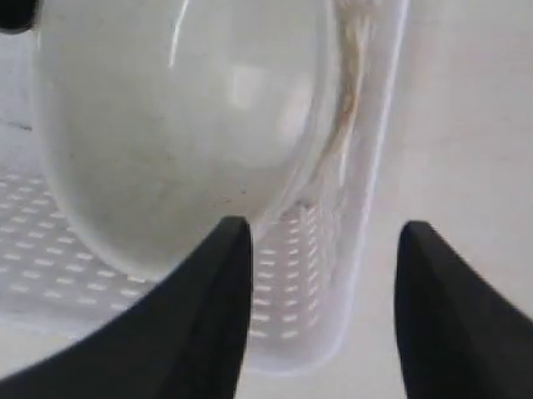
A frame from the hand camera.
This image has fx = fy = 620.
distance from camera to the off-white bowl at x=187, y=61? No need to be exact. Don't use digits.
Twenty-three centimetres
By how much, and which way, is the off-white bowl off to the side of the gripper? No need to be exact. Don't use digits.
Left: five centimetres
